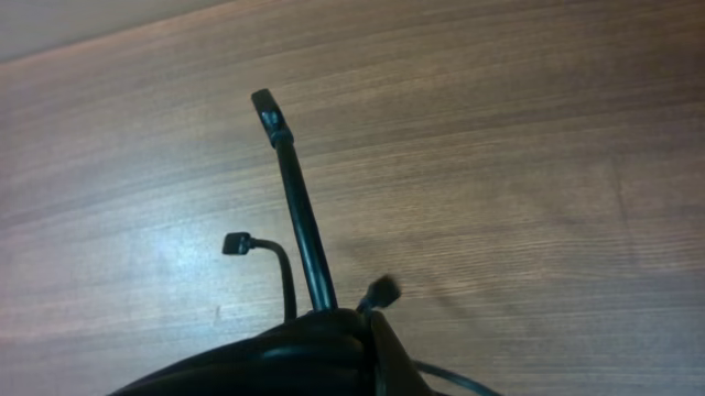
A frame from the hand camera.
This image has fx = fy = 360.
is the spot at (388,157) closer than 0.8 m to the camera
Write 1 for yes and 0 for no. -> 1
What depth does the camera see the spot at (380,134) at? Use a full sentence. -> The image puts the spot at (380,134) at a depth of 0.365 m.
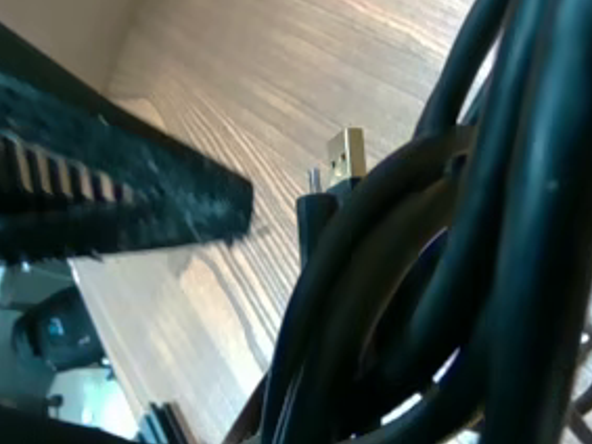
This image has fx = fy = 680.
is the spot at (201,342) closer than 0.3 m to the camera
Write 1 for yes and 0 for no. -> 0
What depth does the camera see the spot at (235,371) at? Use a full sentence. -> The image puts the spot at (235,371) at a depth of 0.517 m.
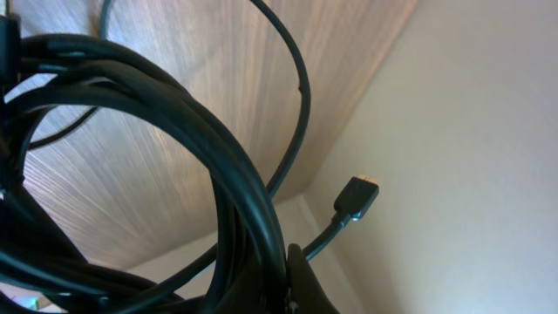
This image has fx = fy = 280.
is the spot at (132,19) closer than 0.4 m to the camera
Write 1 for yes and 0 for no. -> 1
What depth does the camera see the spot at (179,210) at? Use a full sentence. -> The image puts the spot at (179,210) at a depth of 0.625 m.
